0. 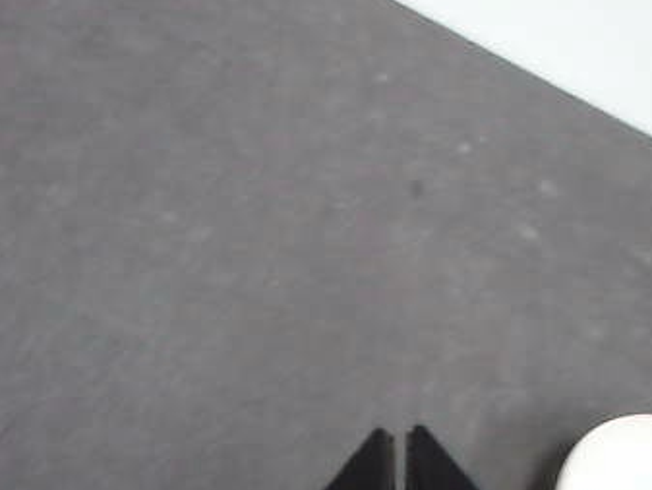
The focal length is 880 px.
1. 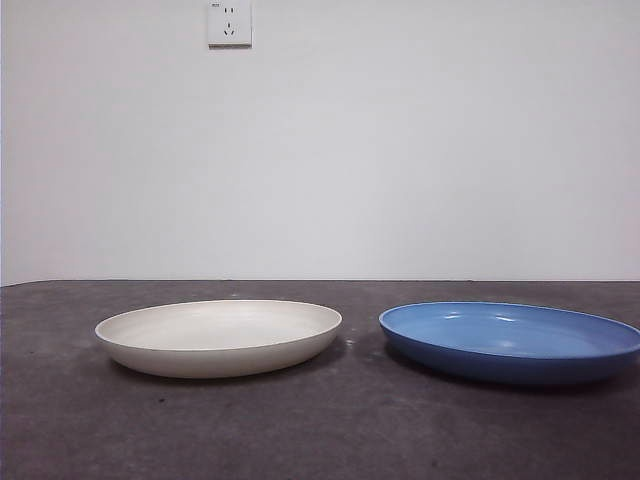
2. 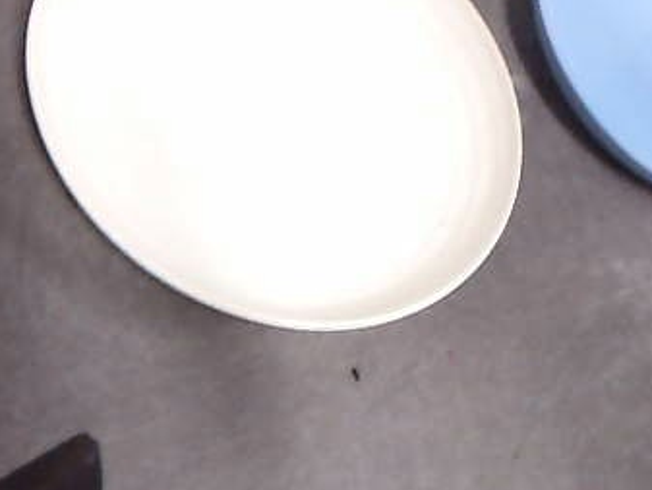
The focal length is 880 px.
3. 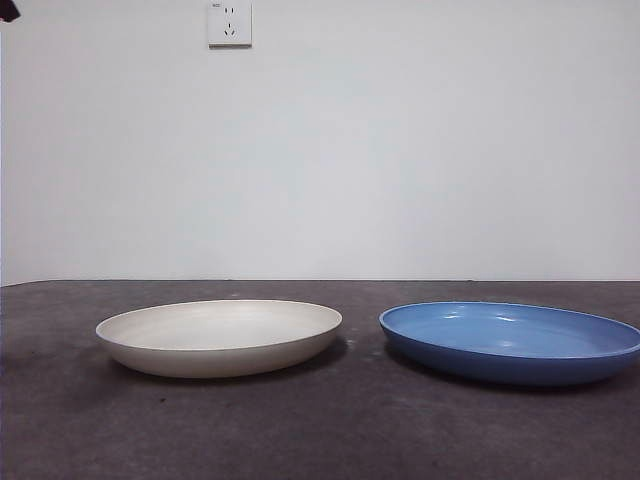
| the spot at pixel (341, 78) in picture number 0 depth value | 57.0 cm |
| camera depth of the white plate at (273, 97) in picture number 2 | 37.4 cm |
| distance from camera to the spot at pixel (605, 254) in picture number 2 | 40.6 cm |
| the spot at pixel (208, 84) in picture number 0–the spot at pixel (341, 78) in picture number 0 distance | 11.2 cm |
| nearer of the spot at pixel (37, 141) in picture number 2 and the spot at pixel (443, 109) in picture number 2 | the spot at pixel (37, 141) in picture number 2 |
